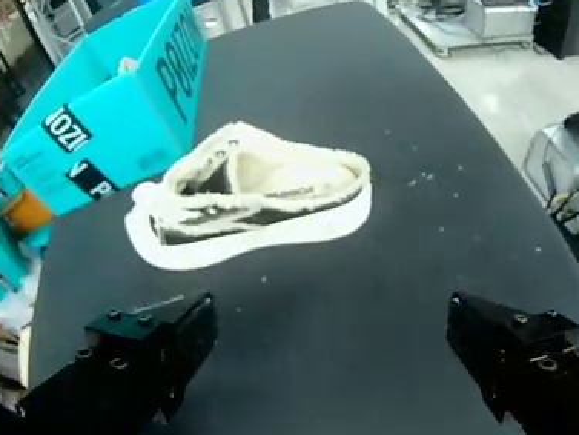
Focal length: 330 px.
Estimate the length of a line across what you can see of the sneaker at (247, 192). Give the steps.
Actual size ≈ 12.3 cm
Edge pixels: (232, 123), (259, 248)
Apparent size = √((259 − 232)² + (248 − 123)²) = 128 px
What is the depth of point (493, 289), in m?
0.25
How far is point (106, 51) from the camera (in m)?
0.58
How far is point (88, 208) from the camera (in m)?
0.40
